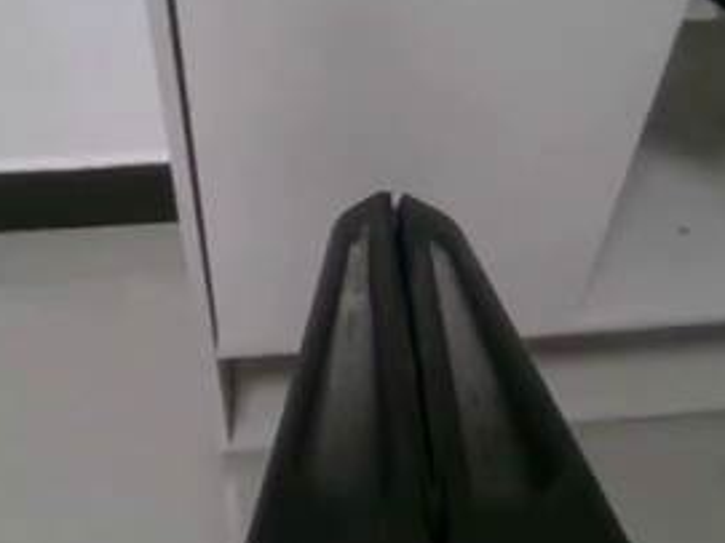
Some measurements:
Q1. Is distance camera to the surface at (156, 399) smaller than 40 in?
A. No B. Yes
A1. B

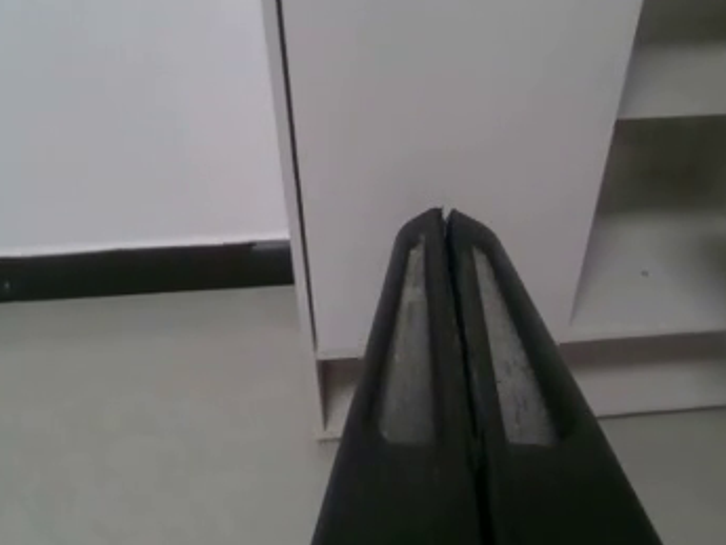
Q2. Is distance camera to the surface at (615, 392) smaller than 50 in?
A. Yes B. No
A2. A

